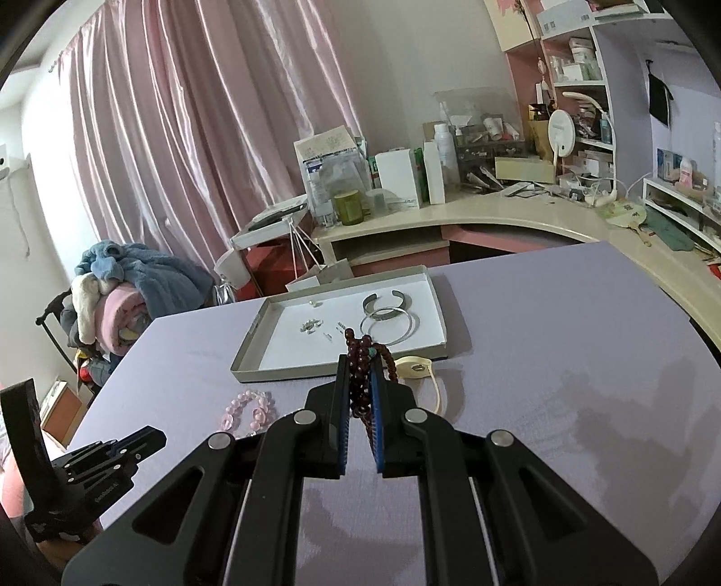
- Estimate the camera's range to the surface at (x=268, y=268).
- Roughly 865 millimetres.
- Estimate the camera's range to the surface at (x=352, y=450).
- Roughly 247 millimetres.
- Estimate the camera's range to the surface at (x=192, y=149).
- Roughly 883 millimetres.
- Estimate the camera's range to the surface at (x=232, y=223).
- Roughly 1117 millimetres.
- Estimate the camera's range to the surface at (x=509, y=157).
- Roughly 851 millimetres.
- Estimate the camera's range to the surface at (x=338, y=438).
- Roughly 68 millimetres.
